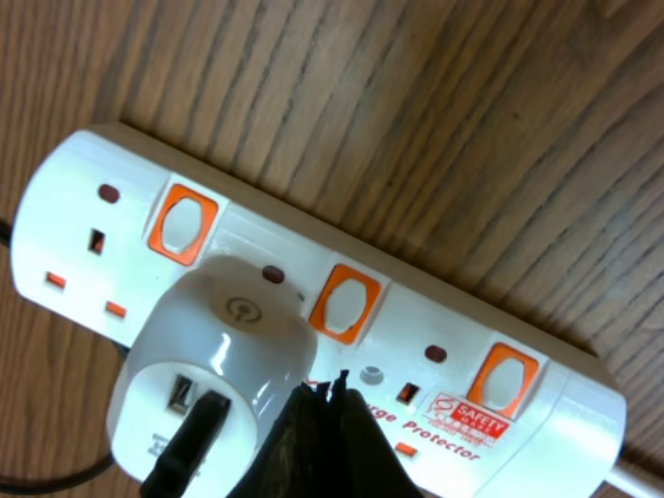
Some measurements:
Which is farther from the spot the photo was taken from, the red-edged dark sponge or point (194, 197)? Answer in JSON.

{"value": null}

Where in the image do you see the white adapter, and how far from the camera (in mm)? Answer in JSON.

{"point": [215, 372], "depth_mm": 107}

